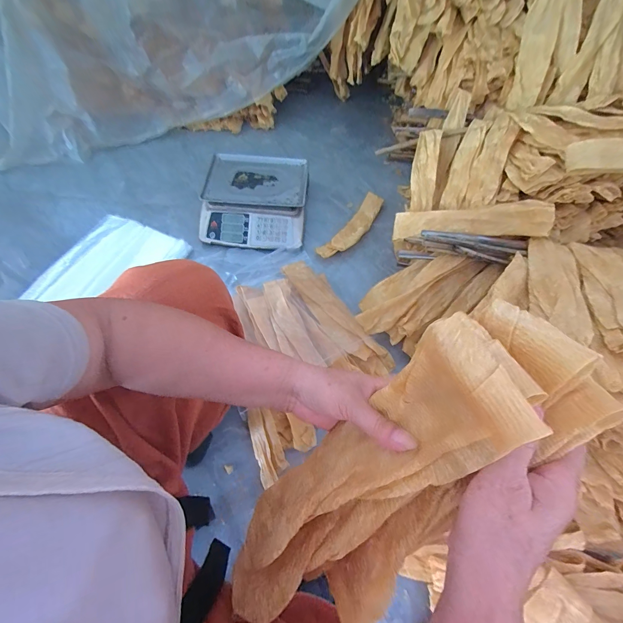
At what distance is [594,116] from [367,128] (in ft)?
2.748

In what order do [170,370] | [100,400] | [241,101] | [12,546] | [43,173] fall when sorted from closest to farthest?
[12,546]
[170,370]
[100,400]
[43,173]
[241,101]

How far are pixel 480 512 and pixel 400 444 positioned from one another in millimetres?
66

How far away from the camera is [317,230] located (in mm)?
1036

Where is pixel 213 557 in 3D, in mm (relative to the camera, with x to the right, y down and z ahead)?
(-151, 380, 455)

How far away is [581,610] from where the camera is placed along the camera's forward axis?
49.1 cm

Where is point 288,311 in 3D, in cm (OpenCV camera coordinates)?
(-5.9, 0.1, 75.3)

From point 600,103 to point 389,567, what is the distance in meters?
1.110

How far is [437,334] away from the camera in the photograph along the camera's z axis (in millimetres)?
184

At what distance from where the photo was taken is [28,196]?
1.097m

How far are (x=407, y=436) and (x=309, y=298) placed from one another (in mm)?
588

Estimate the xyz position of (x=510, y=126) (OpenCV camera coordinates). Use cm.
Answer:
(54.5, -50.5, 80.5)

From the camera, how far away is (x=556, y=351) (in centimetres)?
19.4

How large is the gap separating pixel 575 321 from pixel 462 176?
51.2cm

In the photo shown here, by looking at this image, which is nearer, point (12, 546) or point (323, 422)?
point (12, 546)

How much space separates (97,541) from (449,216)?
85.7 centimetres

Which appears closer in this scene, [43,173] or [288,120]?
[43,173]

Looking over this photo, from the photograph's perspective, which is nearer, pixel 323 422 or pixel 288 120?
pixel 323 422

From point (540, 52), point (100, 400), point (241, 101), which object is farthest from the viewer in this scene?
point (241, 101)

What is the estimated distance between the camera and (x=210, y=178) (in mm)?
1048

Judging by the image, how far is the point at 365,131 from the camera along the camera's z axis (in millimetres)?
1328

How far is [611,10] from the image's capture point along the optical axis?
77.7 centimetres

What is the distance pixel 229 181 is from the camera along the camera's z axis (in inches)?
39.44
